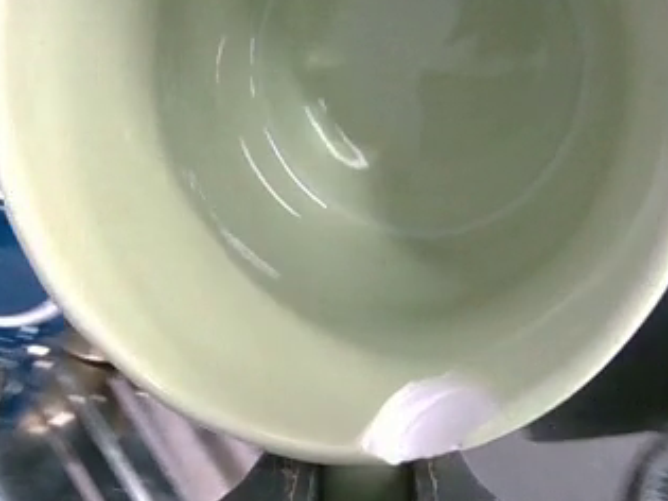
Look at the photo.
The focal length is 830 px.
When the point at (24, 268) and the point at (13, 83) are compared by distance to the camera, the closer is the point at (13, 83).
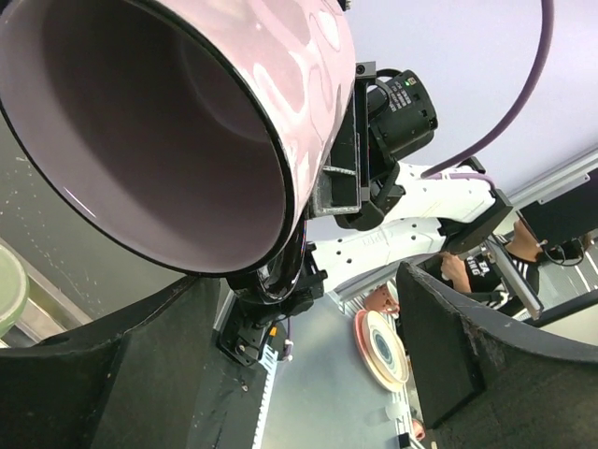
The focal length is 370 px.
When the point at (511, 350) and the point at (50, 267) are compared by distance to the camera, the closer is the point at (511, 350).
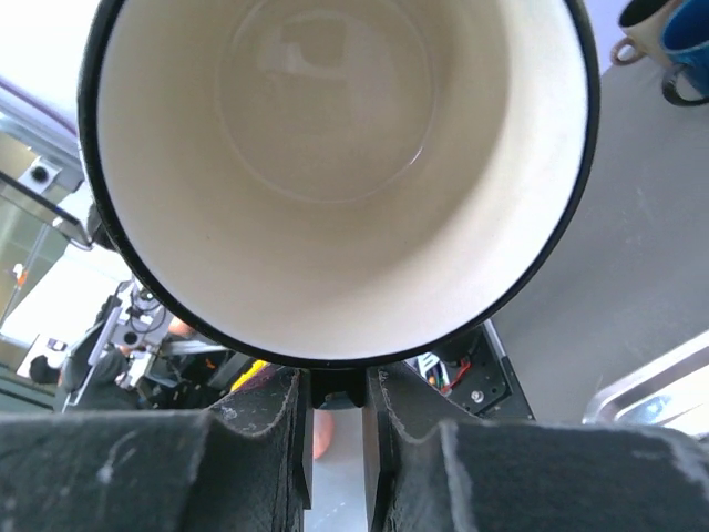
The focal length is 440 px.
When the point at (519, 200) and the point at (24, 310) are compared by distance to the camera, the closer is the point at (519, 200).
